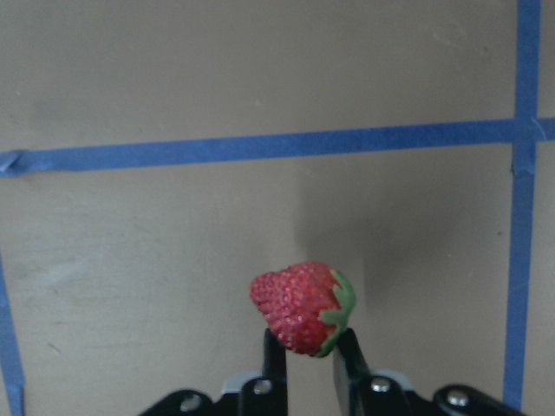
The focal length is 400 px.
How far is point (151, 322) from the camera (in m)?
0.185
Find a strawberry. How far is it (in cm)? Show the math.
Pixel: (305, 301)
Opposite edges: (286, 268), (334, 345)
Span in the image = √((334 − 286)² + (345 − 268)²) = 91 px
Physical span ≈ 3.2 cm
Depth = focal length × physical span ÷ span in the image = 400 × 3.2 ÷ 91 = 14.1 cm
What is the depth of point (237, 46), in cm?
16.5
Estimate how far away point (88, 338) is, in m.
0.185
